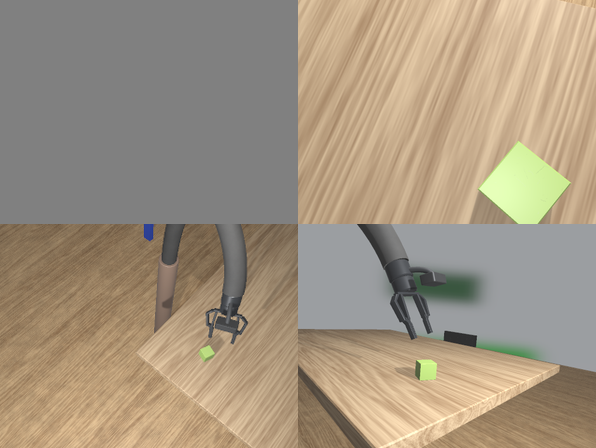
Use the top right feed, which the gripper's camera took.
Operator: Along the viewing direction, how far away is the cube seen at (x=524, y=187)? Answer in centimeters. Number only.
Robot: 17.5
Operator: Along the viewing direction, how far away is the spot at pixel (x=439, y=134)? Answer in centimeters. Number only.
Robot: 23.2
Operator: Along the viewing direction, how far away is the spot at pixel (x=359, y=149)? Answer in centimeters. Number only.
Robot: 23.7
Operator: Along the viewing direction, how far away is the spot at pixel (x=317, y=31)? Answer in centimeters. Number only.
Robot: 27.3
Operator: Along the viewing direction, how far away is the spot at pixel (x=342, y=29)? Answer in centimeters. Number only.
Robot: 27.0
Operator: Along the viewing direction, how far away is the spot at pixel (x=366, y=159)? Answer in centimeters. Number only.
Robot: 23.4
